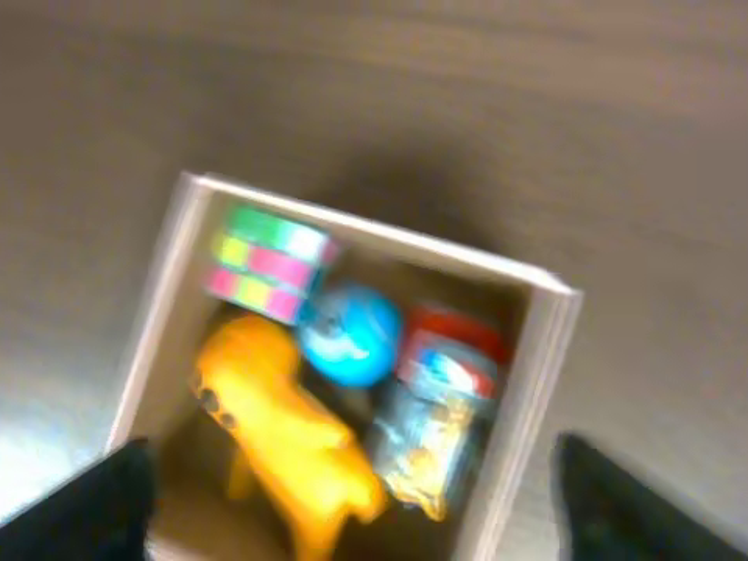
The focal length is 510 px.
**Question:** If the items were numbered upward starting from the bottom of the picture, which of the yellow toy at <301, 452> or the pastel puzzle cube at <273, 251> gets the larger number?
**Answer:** the pastel puzzle cube

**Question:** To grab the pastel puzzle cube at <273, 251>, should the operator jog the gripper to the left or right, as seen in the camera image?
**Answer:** left

